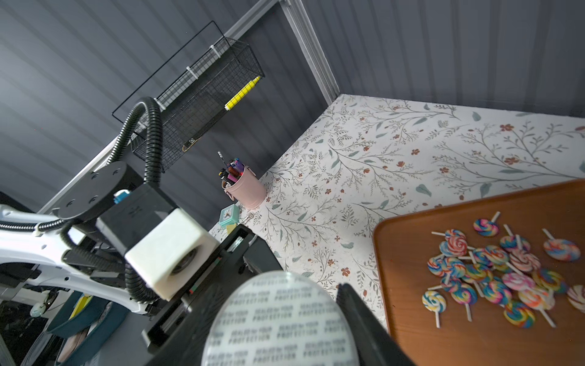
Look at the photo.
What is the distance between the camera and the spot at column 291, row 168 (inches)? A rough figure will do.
Somewhere near 27 inches.

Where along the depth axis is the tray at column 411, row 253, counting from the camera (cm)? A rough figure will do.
Looks like 34 centimetres.

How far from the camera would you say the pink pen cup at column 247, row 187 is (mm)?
I'd say 621 millimetres.

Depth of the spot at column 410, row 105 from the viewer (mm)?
540 millimetres or so.

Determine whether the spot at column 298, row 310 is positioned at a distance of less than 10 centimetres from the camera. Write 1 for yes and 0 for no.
1

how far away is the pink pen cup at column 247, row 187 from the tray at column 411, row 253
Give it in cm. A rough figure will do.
Roughly 44 centimetres.

